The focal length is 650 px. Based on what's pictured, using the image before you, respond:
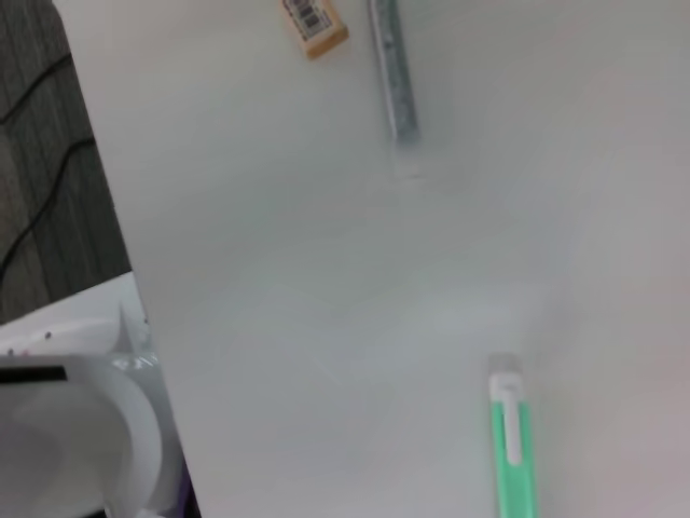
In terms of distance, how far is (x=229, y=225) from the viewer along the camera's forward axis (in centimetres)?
31.6

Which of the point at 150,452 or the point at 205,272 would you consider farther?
the point at 150,452

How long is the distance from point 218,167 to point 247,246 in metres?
0.043

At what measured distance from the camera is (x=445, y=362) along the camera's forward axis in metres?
0.291

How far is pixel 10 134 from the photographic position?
4.322ft

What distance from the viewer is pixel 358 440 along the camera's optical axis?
0.958ft

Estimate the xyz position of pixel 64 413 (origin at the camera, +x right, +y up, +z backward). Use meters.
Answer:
(-0.335, -0.179, -0.767)

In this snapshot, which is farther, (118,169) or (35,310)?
(35,310)

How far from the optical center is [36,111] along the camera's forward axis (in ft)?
4.313

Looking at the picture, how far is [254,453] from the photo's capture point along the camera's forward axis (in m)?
0.298

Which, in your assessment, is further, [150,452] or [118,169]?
[150,452]

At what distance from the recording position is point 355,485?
289 millimetres

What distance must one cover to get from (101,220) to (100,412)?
0.547 metres

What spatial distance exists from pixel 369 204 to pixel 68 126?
3.825ft

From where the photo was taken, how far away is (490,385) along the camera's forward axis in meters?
0.285

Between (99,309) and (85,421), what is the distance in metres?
0.334

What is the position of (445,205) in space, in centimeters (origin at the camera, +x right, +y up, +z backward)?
(4.3, 2.5, -30.1)

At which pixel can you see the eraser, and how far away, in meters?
(315, 24), 0.314 meters
